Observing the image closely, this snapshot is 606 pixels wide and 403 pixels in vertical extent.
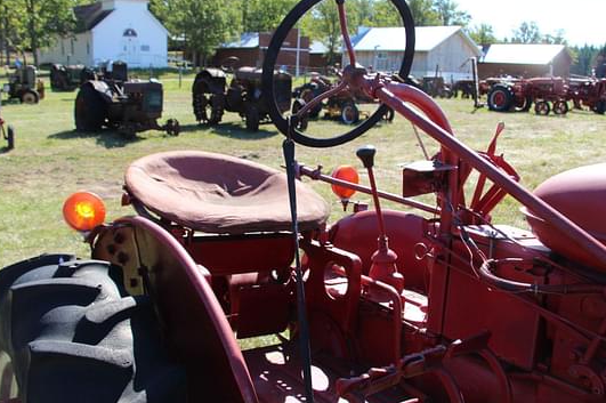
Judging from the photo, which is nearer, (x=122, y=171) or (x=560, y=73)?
(x=122, y=171)

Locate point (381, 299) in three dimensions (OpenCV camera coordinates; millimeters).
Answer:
(307, 382, 2481)

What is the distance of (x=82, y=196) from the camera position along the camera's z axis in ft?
8.80

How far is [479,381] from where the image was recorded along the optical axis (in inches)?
81.3

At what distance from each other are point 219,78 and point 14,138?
16.9 ft

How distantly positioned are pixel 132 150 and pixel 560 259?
9.93m

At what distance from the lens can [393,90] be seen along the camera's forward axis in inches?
80.6

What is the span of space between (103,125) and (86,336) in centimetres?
1219

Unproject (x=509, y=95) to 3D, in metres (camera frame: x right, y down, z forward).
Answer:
(7.18, -3.69, 22.02)

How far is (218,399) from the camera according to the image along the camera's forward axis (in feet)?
6.30

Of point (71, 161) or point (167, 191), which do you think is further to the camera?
point (71, 161)

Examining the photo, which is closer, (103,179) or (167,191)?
(167,191)

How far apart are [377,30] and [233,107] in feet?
125

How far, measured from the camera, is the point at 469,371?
210 centimetres

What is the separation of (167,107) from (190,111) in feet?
4.35

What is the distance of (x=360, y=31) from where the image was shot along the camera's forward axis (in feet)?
174

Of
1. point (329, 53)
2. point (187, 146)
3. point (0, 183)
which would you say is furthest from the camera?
point (329, 53)

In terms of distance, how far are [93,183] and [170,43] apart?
180ft

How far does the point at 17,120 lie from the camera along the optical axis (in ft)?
51.0

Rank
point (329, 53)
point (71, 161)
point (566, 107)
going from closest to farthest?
point (71, 161), point (566, 107), point (329, 53)

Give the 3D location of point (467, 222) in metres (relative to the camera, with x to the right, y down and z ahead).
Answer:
(0.55, 0.07, 2.11)

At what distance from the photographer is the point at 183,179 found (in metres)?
2.93

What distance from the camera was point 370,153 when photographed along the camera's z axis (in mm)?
2179
